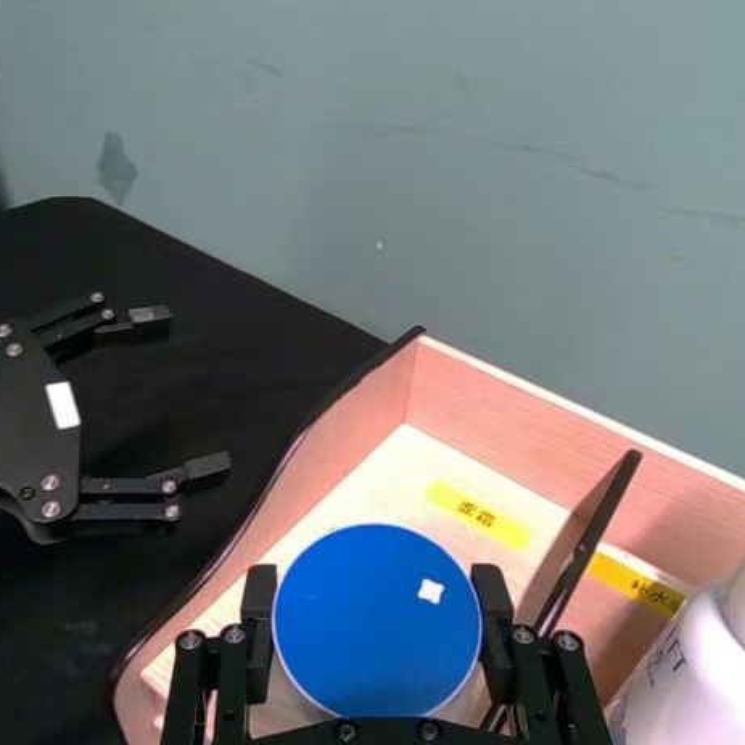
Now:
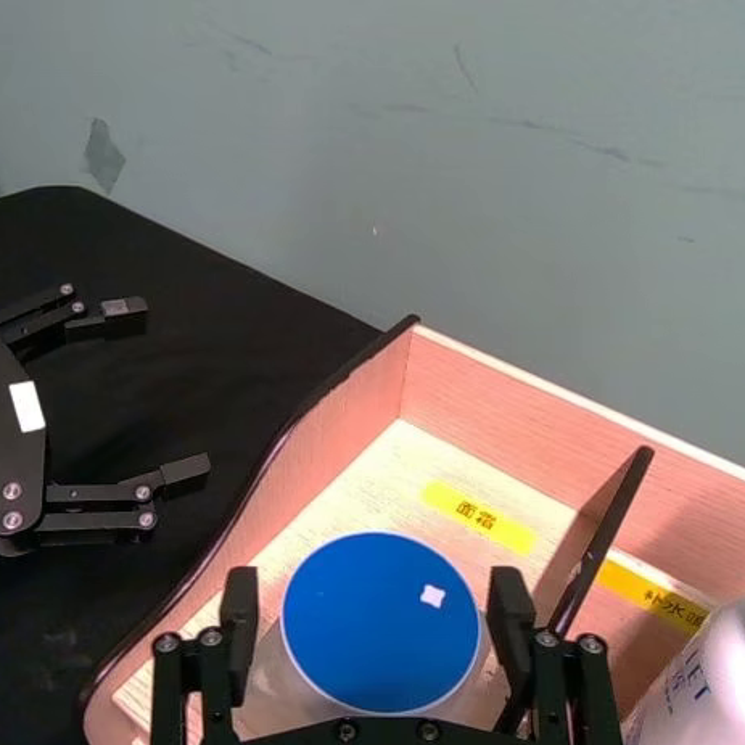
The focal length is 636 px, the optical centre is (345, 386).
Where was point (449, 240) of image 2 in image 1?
[451, 255]
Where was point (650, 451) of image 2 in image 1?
[639, 454]
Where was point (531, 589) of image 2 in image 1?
[525, 583]
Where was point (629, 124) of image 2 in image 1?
[622, 150]
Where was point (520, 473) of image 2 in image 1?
[517, 475]
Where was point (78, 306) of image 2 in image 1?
[107, 313]
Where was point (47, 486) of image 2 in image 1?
[82, 479]
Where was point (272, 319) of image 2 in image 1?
[279, 328]
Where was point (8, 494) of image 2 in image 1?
[47, 485]
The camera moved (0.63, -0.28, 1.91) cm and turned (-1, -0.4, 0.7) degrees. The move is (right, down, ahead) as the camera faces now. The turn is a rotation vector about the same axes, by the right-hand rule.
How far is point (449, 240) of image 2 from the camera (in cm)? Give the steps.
In image 1: (451, 255)
Lens distortion: small
Without the rotation = (451, 255) rotated by (1, 0.4, -0.7) degrees = (454, 242)
Disparity in x = 454 - 449 = 5 px, too small to triangulate
Estimated depth ~ 44.2 cm
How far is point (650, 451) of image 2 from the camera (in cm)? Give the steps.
In image 1: (639, 454)
Lens distortion: small
Without the rotation = (639, 454) rotated by (1, 0.4, -0.7) degrees = (645, 439)
Disparity in y = 439 - 451 = -12 px
Pixels from centre = 439 - 386 = 53 px
Depth = (focal length * move down - pixels from centre * move ahead) / disparity = (636 * (-0.28) - 53 * 1.91) / (-12) = (-178.08 - 101.23) / (-12) = -279.31 / (-12) = 23.3 cm
